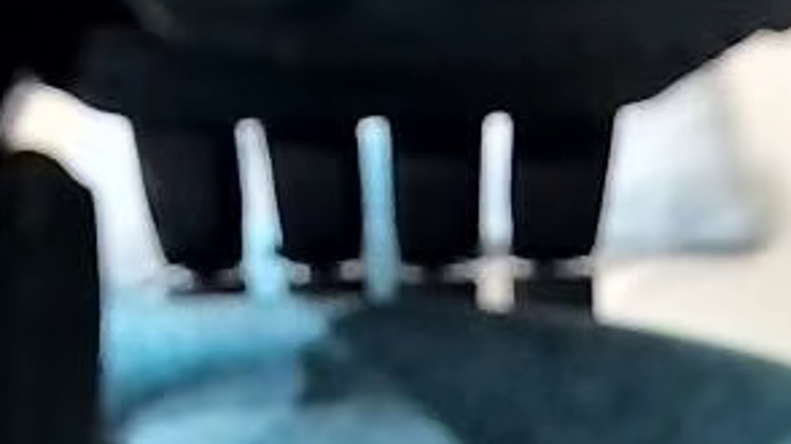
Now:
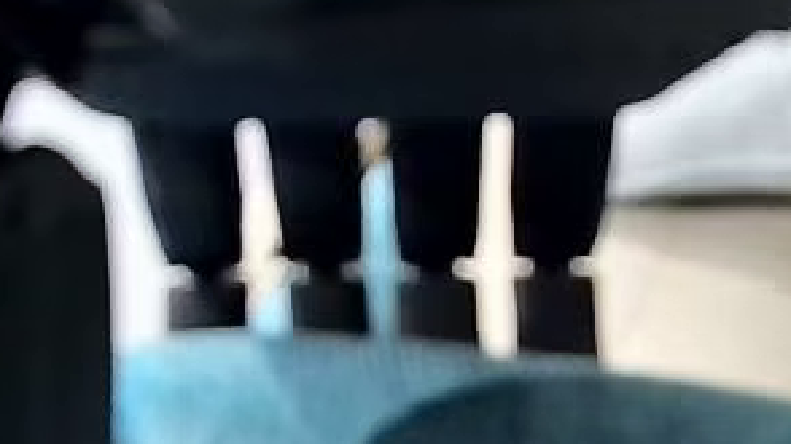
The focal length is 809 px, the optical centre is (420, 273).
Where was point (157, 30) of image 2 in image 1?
on the gripper
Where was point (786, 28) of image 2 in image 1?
on the gripper
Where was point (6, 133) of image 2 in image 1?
on the gripper
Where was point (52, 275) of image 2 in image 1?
on the gripper
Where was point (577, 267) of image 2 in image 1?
on the gripper
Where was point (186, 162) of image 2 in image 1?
on the gripper
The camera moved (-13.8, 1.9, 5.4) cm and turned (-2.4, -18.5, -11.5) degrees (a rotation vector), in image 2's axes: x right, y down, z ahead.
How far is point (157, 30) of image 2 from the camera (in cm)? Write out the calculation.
In image 1: it moves with the camera, so can't triangulate
Depth by eye ~ 6.2 cm
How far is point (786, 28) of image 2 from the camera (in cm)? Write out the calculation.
In image 1: it moves with the camera, so can't triangulate
Depth by eye ~ 6.7 cm
